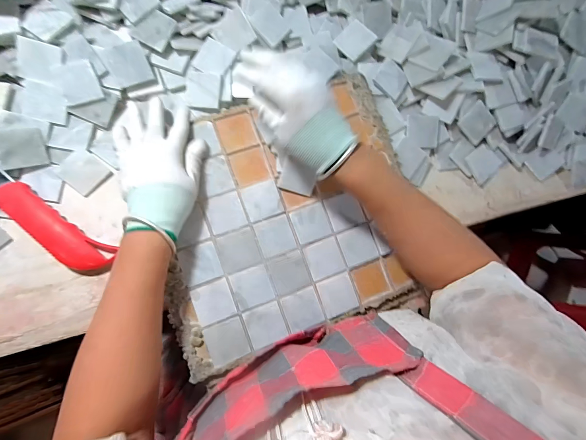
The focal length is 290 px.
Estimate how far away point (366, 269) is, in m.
0.393
